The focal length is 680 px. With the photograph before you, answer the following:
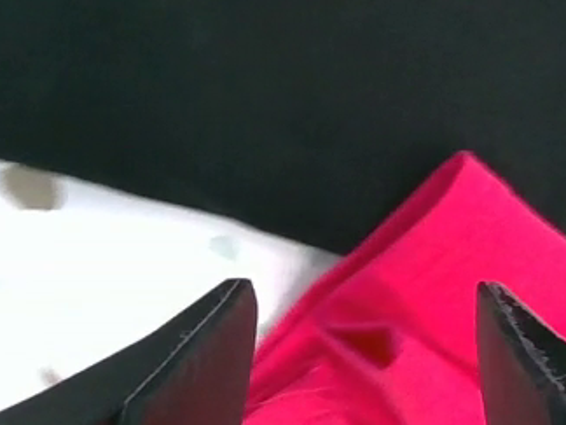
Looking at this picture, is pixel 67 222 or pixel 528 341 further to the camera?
pixel 67 222

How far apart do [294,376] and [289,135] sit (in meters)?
0.080

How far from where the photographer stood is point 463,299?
20.1 cm

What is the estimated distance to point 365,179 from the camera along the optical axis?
0.682ft

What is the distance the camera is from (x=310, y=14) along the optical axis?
0.668 feet

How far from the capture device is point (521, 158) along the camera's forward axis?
0.205 metres

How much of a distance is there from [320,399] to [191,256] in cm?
6.3

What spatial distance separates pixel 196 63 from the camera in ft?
0.676

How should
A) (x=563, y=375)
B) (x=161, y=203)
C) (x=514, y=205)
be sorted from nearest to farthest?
(x=563, y=375)
(x=514, y=205)
(x=161, y=203)

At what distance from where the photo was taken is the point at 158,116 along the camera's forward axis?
208 millimetres

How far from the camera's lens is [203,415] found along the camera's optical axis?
0.113 metres

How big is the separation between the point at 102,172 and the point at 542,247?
0.438ft

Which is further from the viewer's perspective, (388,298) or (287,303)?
(287,303)

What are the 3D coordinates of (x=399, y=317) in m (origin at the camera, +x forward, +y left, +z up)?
(0.207, -0.036, -0.032)

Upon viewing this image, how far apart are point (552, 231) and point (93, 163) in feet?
0.456

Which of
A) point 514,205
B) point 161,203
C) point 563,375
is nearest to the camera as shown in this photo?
point 563,375

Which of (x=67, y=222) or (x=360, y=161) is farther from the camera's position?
(x=67, y=222)

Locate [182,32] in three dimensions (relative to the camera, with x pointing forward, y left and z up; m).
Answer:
(0.206, 0.029, 0.053)

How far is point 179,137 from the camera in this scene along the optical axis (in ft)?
0.684

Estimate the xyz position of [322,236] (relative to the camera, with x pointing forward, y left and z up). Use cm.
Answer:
(21.5, -1.3, -0.8)

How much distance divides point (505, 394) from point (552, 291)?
0.105 metres

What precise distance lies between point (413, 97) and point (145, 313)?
0.111 meters

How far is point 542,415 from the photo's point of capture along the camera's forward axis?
0.083 metres
